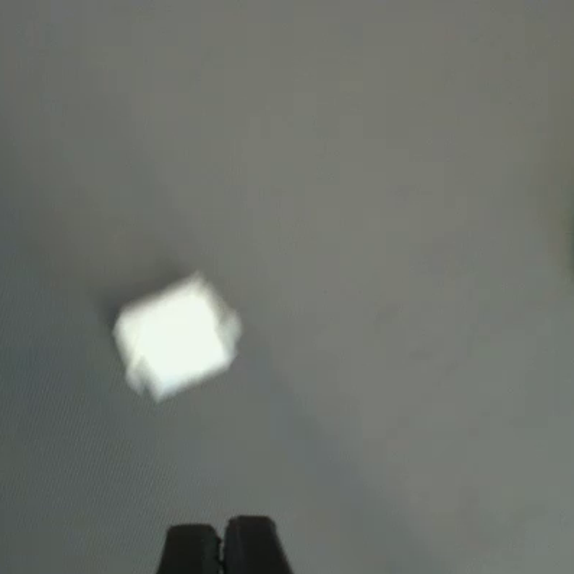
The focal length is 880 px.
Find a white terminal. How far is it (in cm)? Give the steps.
Location: (175, 336)
Edge pixels: (124, 361), (233, 311)
Apparent size = √((233 - 124)² + (361 - 311)²) = 120 px
Actual size ≈ 3.4 cm
Depth = focal length · actual size / apparent size = 880 · 3.4 / 120 = 24.9 cm
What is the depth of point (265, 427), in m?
0.26
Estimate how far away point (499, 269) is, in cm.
24.9
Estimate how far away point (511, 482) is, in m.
0.27
